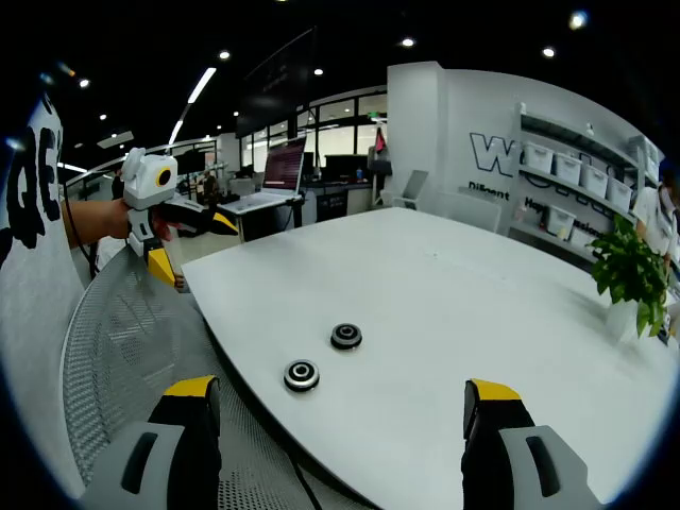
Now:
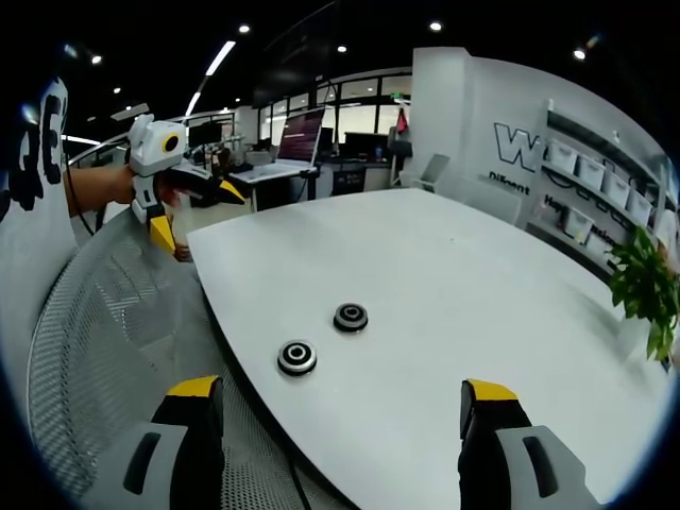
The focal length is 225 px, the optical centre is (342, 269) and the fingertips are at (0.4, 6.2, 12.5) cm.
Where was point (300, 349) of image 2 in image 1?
[304, 367]
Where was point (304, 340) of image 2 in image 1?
[306, 359]
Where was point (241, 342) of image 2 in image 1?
[247, 365]
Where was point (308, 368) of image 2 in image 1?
[312, 384]
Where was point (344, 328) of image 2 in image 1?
[341, 346]
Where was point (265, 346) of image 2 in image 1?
[270, 367]
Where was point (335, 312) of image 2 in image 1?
[331, 332]
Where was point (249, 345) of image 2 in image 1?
[255, 367]
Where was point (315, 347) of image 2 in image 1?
[317, 365]
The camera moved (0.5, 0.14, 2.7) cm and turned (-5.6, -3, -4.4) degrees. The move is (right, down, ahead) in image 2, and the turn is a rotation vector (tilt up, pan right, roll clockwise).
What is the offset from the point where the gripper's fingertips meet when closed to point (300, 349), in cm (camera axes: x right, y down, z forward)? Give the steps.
In image 1: (304, 367)
Lens distortion: too large to triangulate
Depth by eye ≈ 23.5 cm
Right of the camera ≈ -4.7 cm
Down from the camera ≈ 8.7 cm
From the fingertips = (right, down, depth) - fingertips = (-4.7, 8.7, 23.5) - (0.4, 6.2, 12.5) = (-5.1, 2.5, 11.0) cm
Would closing now pinch that exact spot? no
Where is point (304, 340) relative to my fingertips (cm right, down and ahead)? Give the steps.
In image 1: (306, 359)
Lens distortion: small
With the camera's turn undone = (306, 359) rotated by (5.6, 3, 4.4) degrees = (313, 331)
Parallax in x = 313 - 304 = 9 px, too small to triangulate
Depth by eye ≈ 24.5 cm
Right of the camera ≈ -4.3 cm
Down from the camera ≈ 8.0 cm
From the fingertips = (right, down, depth) - fingertips = (-4.3, 8.0, 24.5) - (0.4, 6.2, 12.5) = (-4.7, 1.8, 12.0) cm
Would closing now pinch that exact spot? no
